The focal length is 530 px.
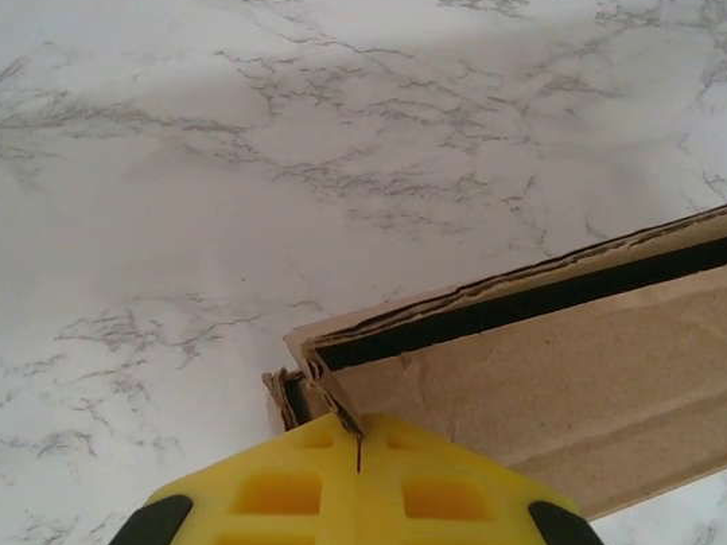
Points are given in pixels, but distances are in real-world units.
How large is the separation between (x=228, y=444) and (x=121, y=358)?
6.9 cm

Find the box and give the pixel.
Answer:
[574, 377]

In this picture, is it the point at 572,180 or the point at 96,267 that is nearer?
the point at 96,267

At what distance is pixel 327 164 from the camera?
31.0cm

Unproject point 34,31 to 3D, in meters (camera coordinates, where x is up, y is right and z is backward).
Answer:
(0.139, -0.189, -0.299)

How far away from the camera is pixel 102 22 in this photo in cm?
30.8

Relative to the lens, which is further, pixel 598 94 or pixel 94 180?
pixel 598 94

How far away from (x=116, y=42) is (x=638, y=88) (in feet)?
1.126

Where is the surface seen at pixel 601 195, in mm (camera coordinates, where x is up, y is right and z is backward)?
(49, 152, -339)

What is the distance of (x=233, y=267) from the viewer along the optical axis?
28.3cm

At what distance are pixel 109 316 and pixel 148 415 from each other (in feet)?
0.177

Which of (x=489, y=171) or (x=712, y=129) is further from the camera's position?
(x=712, y=129)

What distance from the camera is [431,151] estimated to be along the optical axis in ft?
1.066

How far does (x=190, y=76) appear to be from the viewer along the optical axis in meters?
0.309

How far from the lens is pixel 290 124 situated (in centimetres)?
31.3

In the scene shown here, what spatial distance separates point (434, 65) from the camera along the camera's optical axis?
343mm

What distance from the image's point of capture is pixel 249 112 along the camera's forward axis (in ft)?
1.017

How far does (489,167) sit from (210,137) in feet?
0.553
